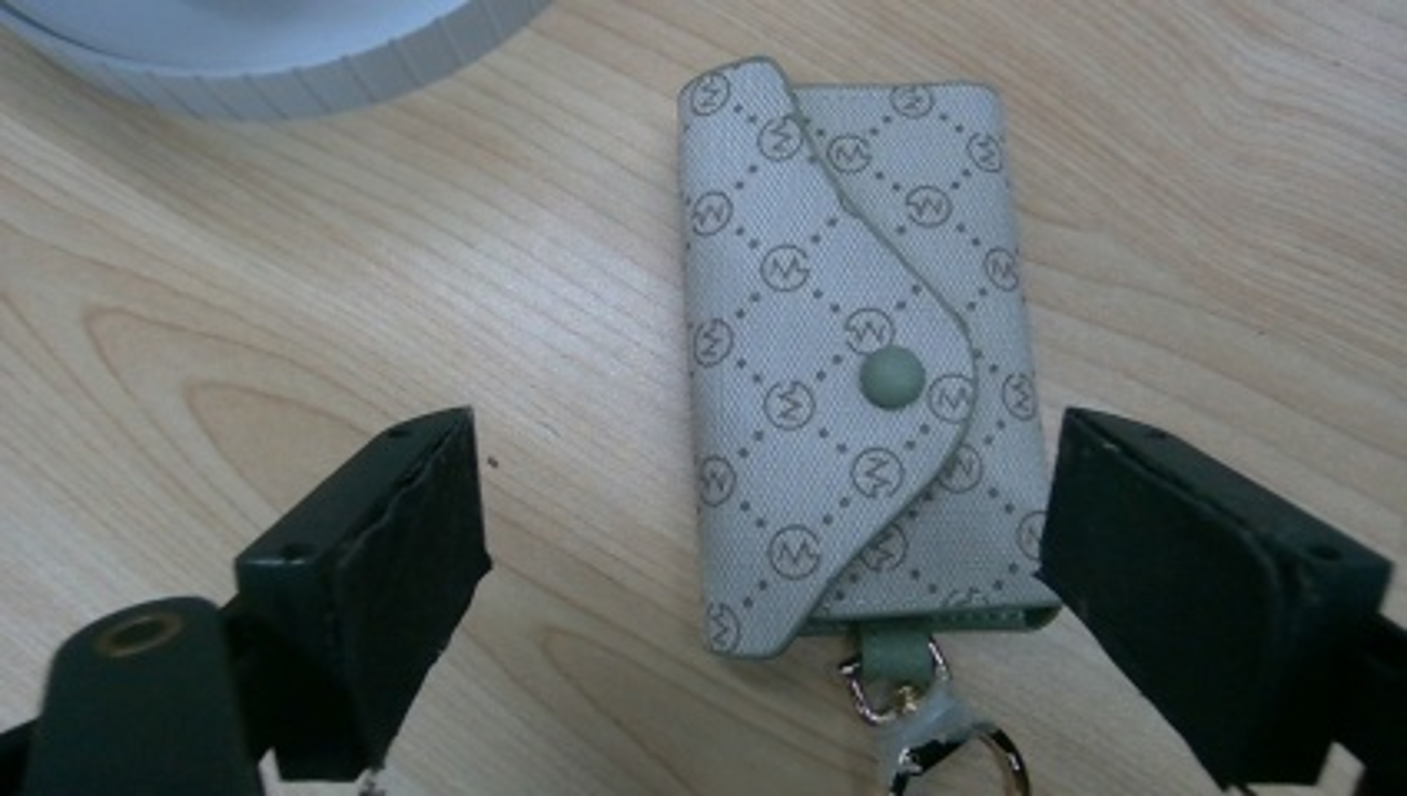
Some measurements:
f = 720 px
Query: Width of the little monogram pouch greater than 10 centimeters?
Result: No
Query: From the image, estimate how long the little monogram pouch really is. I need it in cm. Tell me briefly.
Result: It's about 9.9 centimeters long.
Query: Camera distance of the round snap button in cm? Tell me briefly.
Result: 12.0 centimeters from the camera.
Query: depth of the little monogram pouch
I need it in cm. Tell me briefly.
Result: Maybe 11.9 centimeters.
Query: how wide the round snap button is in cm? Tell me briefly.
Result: 1.1 centimeters
